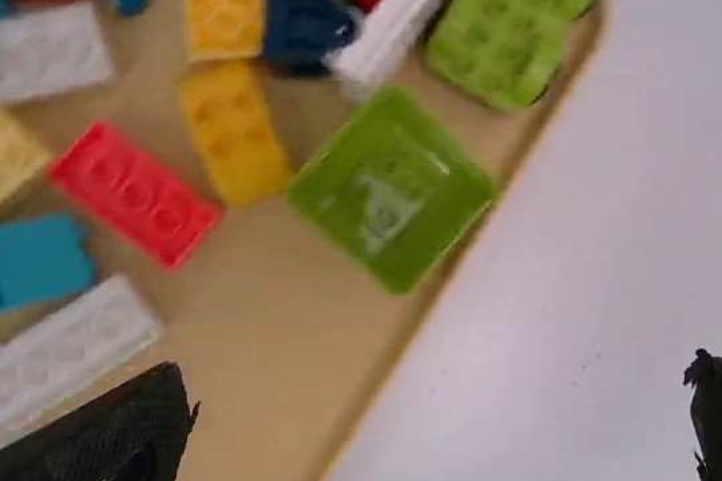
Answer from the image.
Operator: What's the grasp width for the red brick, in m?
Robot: Around 0.033 m, I'd say.
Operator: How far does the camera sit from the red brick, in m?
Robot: The camera is 0.223 m from the red brick.
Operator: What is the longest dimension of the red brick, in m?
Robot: Around 0.066 m long.
